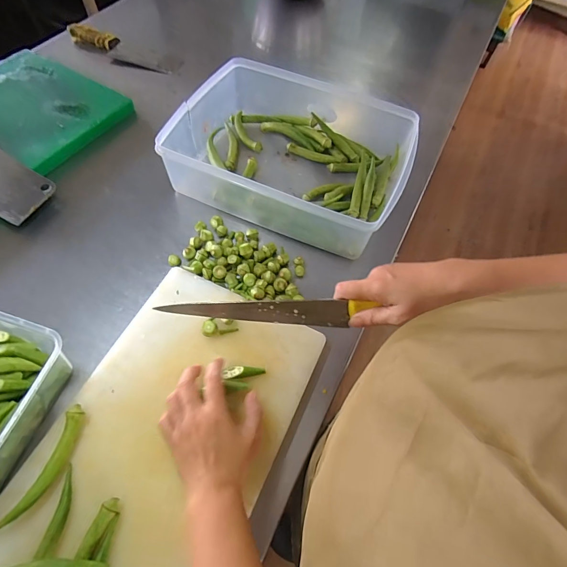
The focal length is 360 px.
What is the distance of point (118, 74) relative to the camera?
31.80 inches

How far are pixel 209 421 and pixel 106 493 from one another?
13.8 centimetres

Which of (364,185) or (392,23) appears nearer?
(364,185)

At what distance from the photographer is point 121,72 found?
80.4cm

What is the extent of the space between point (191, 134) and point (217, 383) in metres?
0.454

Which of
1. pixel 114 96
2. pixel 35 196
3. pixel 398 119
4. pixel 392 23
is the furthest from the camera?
pixel 392 23

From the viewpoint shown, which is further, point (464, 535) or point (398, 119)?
point (398, 119)

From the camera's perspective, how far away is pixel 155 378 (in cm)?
45.6

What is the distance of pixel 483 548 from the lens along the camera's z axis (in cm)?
16.5

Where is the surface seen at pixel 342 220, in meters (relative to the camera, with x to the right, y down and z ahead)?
(0.081, -0.088, 0.490)

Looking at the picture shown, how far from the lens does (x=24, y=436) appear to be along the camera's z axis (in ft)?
1.354

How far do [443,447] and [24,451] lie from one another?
0.460 meters

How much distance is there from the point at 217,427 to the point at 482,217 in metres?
2.045

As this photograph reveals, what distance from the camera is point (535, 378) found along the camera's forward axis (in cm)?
18.7

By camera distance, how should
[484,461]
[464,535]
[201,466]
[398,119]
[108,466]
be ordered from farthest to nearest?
[398,119] > [108,466] > [201,466] > [484,461] > [464,535]

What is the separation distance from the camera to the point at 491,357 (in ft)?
0.715

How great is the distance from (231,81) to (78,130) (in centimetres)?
30.1

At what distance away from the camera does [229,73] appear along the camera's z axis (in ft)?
2.186

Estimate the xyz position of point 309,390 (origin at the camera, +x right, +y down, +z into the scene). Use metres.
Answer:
(0.035, 0.142, 0.478)

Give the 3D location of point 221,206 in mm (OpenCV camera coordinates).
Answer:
(-104, -129, 595)

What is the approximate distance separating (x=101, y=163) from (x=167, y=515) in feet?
1.816

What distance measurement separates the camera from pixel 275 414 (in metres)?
0.451

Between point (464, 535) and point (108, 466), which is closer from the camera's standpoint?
point (464, 535)
